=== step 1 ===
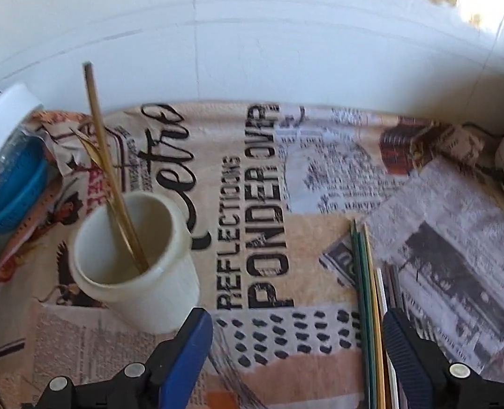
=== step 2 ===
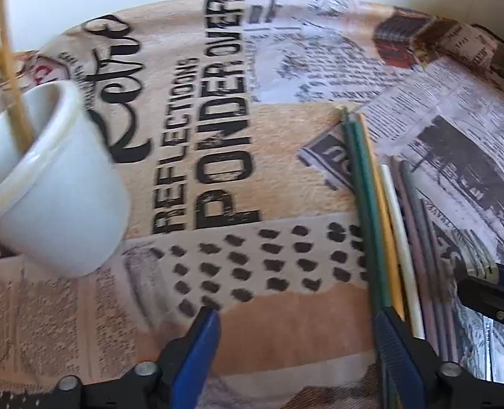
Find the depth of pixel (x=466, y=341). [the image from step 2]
12.4 cm
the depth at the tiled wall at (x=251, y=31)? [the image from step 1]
32.3 cm
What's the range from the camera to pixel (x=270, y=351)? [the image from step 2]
13.6 cm
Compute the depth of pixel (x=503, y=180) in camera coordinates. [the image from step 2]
18.6 cm
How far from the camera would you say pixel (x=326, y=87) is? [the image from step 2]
24.8 cm
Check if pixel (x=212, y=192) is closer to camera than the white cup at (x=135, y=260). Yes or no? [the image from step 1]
no
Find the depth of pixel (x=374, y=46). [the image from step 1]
33.2 cm
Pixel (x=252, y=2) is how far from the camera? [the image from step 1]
29.4 cm
